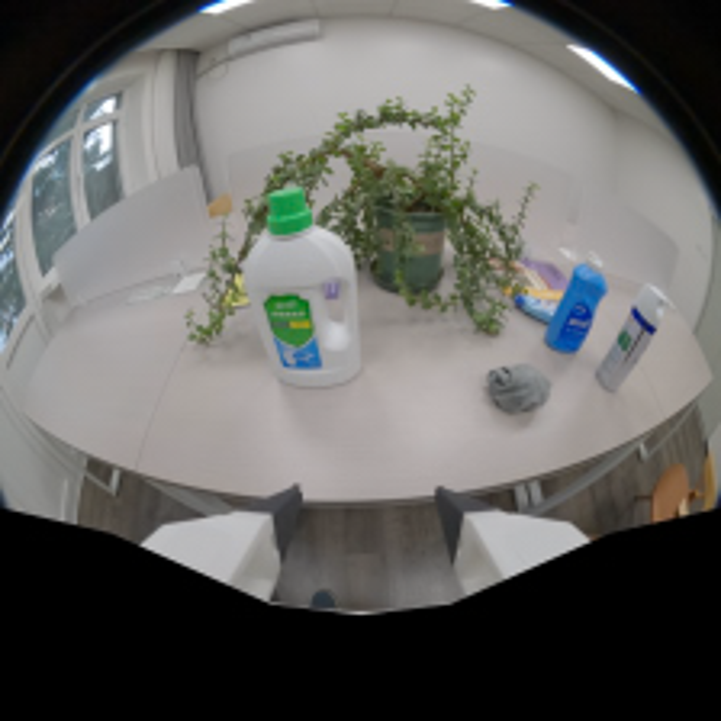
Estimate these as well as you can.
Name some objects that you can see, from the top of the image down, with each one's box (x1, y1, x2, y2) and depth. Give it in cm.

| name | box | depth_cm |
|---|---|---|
| green potted plant | [187, 87, 538, 344] | 35.7 |
| white detergent bottle | [245, 187, 360, 386] | 26.8 |
| wooden chair | [209, 193, 232, 219] | 160.0 |
| blue bottle | [544, 264, 608, 354] | 37.4 |
| gray cloth | [489, 364, 550, 415] | 31.8 |

